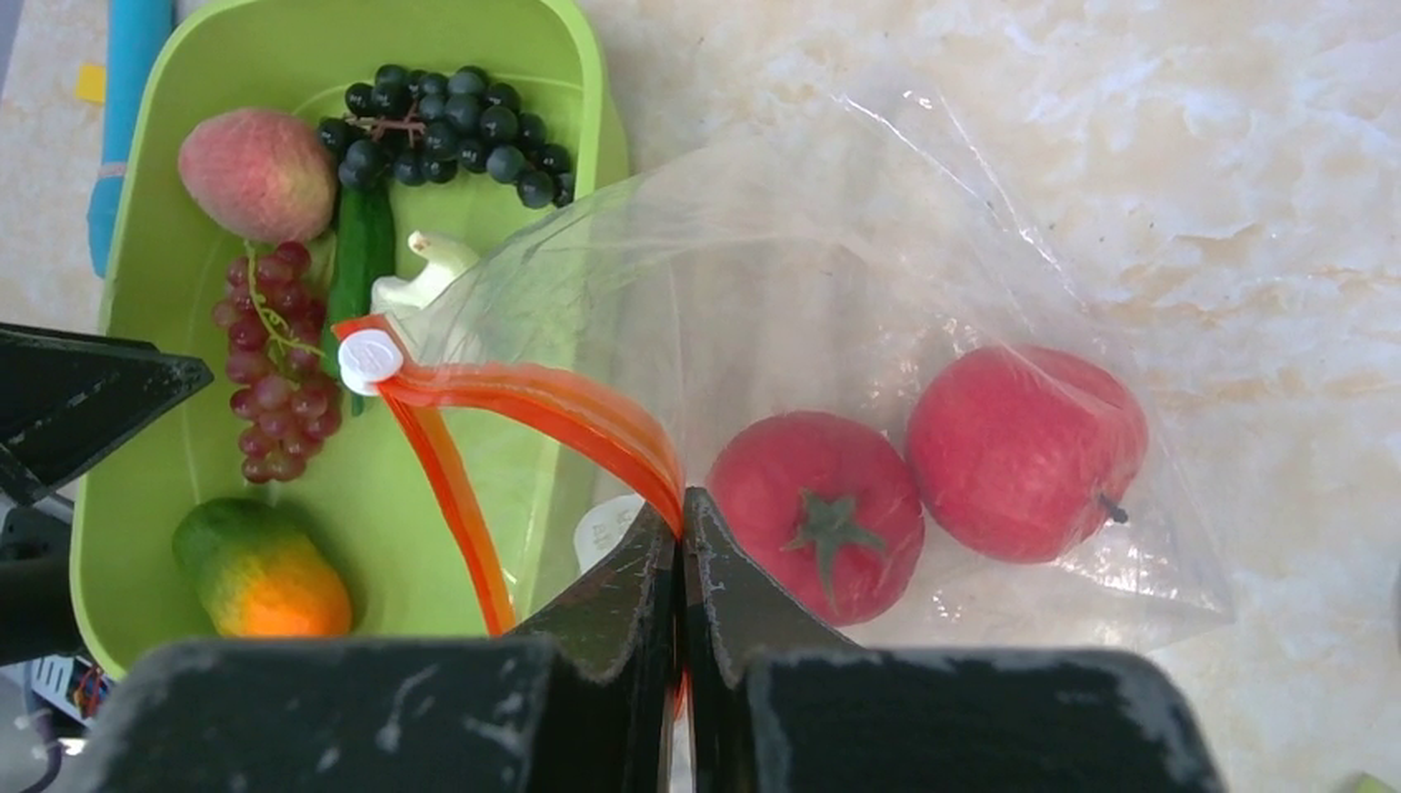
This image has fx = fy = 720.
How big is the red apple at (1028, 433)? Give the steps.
True span ~ 7.9 cm
Endpoints: (990, 557), (1055, 351)
Apparent span = sqrt((1055 - 990)**2 + (557 - 351)**2) = 216 px
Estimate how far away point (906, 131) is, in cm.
31.5
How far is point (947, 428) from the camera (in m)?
0.259
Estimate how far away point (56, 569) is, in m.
0.446
